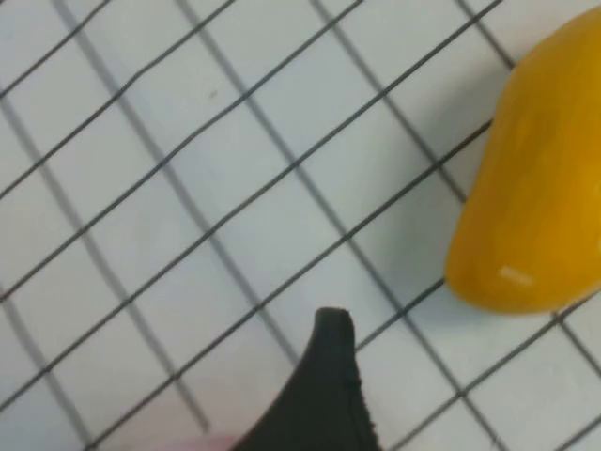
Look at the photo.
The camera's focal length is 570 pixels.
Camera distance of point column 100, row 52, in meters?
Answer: Somewhere near 0.285 meters.
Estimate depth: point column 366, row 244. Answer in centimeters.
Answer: 25.2 centimeters, roughly.
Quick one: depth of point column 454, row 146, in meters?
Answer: Maybe 0.249 meters.
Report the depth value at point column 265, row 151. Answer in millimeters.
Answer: 265 millimeters or so.
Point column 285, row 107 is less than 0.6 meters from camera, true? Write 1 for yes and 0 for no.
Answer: 1
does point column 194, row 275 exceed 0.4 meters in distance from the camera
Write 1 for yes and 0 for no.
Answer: 0
